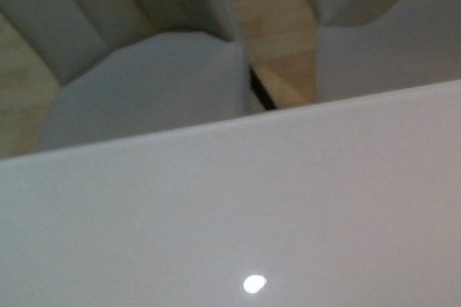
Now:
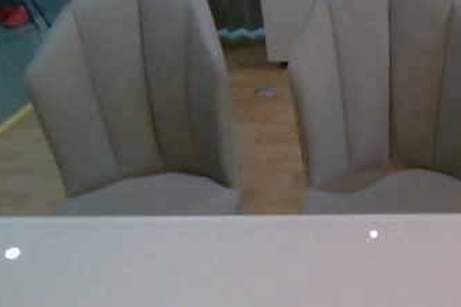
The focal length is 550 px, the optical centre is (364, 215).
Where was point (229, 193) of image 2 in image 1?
[231, 48]
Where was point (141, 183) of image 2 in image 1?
[133, 53]
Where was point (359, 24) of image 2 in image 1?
out of view
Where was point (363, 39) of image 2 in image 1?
out of view
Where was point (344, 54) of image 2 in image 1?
out of view
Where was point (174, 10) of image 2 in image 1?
out of view
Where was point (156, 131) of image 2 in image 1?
out of view
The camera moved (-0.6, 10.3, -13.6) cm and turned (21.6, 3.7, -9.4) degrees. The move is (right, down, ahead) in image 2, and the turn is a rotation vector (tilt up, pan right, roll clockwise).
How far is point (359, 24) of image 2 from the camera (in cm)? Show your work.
In image 1: out of view, so can't triangulate
Depth by eye ≈ 119.9 cm
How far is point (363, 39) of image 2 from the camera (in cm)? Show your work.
In image 1: out of view, so can't triangulate
Depth by eye ≈ 121.8 cm
